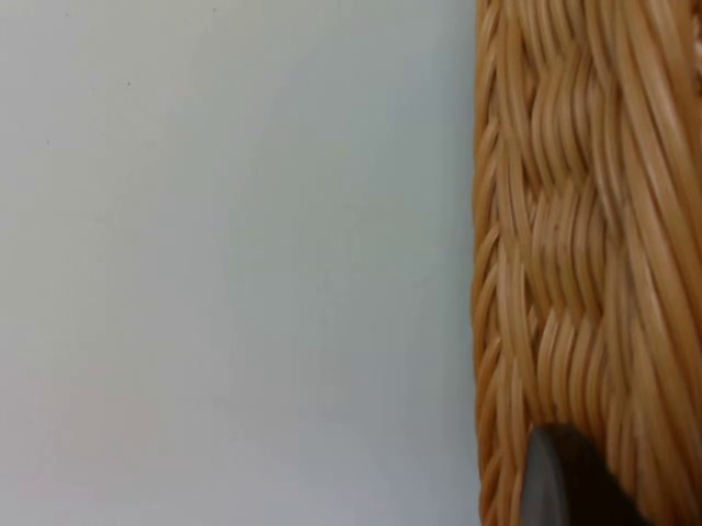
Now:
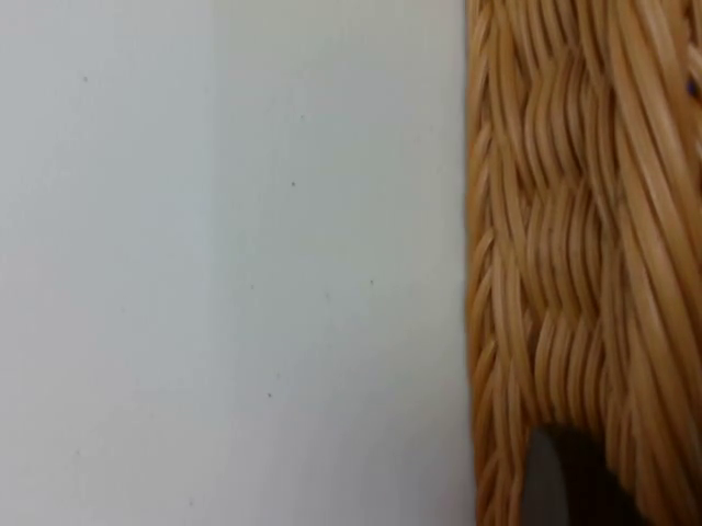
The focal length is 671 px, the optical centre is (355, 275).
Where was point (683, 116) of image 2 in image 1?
moved
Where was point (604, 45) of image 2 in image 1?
moved
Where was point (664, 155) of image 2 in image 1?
moved
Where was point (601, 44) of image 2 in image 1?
moved
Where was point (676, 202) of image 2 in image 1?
moved
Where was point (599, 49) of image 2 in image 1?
moved
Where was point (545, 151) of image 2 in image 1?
moved
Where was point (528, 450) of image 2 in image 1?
on the gripper
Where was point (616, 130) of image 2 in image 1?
moved
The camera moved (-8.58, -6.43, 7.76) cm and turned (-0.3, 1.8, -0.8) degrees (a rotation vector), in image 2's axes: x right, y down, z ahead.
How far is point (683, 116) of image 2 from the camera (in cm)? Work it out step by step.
Match in image 1: it moved, so can't triangulate
Depth: about 9.5 cm
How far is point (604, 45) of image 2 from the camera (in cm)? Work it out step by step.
Match in image 1: it moved, so can't triangulate
Depth: about 10.3 cm
